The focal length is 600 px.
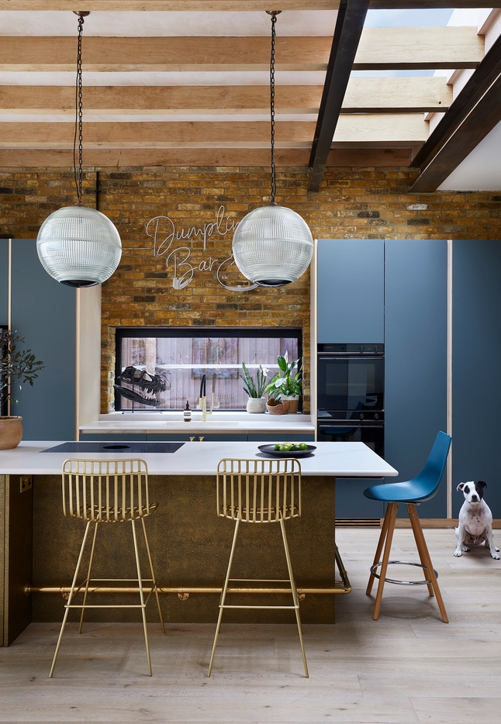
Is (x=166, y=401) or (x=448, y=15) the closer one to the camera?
(x=448, y=15)

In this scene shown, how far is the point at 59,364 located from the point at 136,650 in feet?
8.74

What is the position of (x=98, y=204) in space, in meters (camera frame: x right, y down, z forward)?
(-1.39, -1.44, 5.51)

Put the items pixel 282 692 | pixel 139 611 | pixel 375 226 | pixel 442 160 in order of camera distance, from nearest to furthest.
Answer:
pixel 282 692 → pixel 139 611 → pixel 442 160 → pixel 375 226

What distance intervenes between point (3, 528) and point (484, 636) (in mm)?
2413

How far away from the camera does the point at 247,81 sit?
4148mm

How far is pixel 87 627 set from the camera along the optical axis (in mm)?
3079

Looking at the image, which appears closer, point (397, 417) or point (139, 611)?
point (139, 611)

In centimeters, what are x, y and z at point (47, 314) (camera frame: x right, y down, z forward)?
(-165, -39, 489)

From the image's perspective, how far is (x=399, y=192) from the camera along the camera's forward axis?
5.42m

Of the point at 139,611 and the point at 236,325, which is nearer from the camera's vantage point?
the point at 139,611

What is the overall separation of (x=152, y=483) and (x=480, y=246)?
3397 millimetres

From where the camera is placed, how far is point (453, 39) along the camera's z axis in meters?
3.39

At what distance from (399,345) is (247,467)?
8.86 feet

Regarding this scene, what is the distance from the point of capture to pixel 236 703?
2.36 meters

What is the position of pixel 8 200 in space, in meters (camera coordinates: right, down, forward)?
(-2.20, -1.47, 5.49)

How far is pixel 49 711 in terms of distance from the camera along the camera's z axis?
2301 millimetres

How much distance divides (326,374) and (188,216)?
193 centimetres

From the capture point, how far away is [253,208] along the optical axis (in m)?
5.44

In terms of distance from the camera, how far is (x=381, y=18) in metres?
3.42

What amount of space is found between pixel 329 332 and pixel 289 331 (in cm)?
71

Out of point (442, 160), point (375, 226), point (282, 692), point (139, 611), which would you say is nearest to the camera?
point (282, 692)

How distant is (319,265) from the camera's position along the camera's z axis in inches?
195
